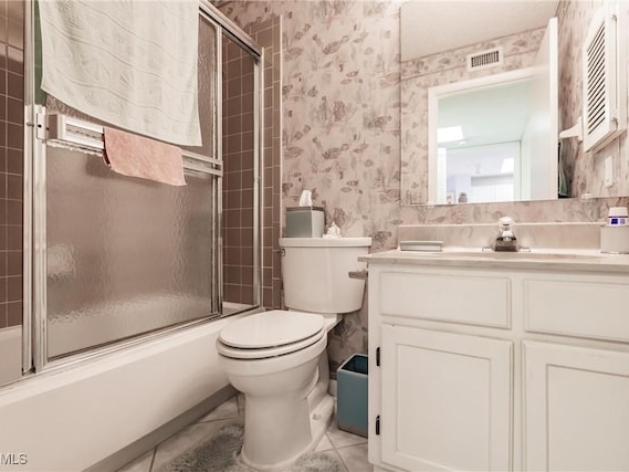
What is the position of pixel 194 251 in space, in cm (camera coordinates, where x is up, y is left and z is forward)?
(-7, 57, 157)

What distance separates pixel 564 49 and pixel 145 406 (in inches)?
80.7

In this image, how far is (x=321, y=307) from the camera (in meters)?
1.59

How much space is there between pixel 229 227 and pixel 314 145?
71cm

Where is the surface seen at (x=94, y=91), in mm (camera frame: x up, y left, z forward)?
(488, 742, 1099)

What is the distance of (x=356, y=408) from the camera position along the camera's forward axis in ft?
4.51

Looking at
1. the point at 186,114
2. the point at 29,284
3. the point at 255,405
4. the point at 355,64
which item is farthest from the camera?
the point at 355,64

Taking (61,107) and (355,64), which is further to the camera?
(355,64)

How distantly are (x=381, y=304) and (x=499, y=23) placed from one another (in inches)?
50.5

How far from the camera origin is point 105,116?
114 centimetres

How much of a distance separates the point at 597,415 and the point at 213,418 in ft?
4.44

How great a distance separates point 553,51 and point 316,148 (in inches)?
41.8

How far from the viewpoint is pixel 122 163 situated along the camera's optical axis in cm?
117

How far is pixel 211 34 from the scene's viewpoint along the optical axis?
1648 mm

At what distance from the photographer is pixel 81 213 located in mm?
1122

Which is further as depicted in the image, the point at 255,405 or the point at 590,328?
the point at 255,405

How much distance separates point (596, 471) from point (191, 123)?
174 centimetres

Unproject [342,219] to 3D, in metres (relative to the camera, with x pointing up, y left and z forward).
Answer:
(0.09, -0.14, 1.73)

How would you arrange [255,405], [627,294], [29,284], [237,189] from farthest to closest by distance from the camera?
[237,189]
[255,405]
[29,284]
[627,294]

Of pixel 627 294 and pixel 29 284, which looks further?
pixel 29 284

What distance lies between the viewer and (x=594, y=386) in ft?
2.65

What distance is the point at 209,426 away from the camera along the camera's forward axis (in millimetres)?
1406

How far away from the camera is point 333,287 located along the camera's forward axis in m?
1.57
